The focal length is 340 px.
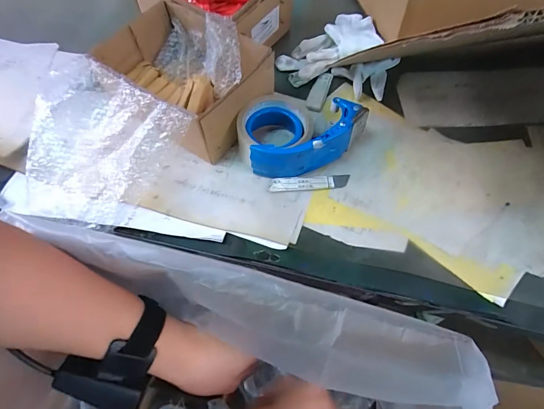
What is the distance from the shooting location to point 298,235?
41.2cm

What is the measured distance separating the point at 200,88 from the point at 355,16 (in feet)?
1.000

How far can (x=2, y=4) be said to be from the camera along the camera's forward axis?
2.272 ft

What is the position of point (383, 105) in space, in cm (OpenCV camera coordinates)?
(16.2, -14.2, 49.6)

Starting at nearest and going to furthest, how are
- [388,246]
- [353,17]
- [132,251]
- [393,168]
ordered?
[132,251], [388,246], [393,168], [353,17]

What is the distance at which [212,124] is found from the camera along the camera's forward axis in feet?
1.353

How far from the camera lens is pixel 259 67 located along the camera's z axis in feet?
1.393

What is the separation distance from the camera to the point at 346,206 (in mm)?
431

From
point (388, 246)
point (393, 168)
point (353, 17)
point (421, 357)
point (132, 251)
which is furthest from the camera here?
point (353, 17)

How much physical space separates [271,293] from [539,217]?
37.4 centimetres

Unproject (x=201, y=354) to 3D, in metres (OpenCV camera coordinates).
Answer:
(-0.061, 0.130, 0.297)

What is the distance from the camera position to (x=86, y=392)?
28.0cm

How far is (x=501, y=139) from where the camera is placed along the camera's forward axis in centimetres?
46.6

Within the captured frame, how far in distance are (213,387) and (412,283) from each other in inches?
9.16

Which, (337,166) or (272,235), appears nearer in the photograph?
(272,235)

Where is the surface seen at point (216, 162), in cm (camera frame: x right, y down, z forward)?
(-7.5, -5.7, 46.2)

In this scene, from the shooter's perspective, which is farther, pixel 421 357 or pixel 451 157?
pixel 451 157

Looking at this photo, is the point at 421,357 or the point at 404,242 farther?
the point at 404,242

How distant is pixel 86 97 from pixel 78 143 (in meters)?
0.056

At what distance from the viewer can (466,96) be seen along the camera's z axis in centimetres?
50.0

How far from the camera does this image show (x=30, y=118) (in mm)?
501

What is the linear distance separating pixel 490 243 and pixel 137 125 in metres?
0.437

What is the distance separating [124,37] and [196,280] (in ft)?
1.319
